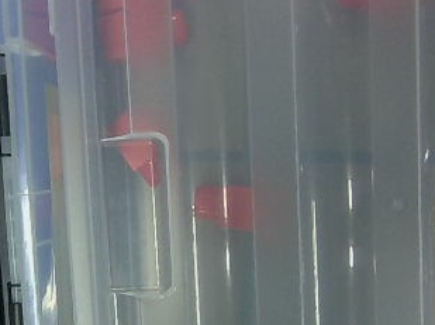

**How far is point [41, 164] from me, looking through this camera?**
0.341 m or so.

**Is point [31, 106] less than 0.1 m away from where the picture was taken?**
no

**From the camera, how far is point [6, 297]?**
Close to 0.349 m.

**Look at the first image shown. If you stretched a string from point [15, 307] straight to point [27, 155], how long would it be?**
It comes to 0.082 m.

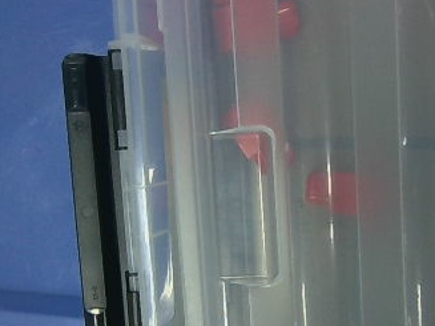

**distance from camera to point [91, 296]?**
The depth is 0.357 m.

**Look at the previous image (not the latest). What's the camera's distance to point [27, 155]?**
It's 0.330 m away.

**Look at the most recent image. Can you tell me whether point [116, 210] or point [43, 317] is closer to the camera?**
The nearer one is point [116, 210].

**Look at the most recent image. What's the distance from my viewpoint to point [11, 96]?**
That's 0.519 m.

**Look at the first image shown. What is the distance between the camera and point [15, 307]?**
Depth: 0.336 m.

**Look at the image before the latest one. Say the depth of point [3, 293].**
About 0.351 m from the camera.

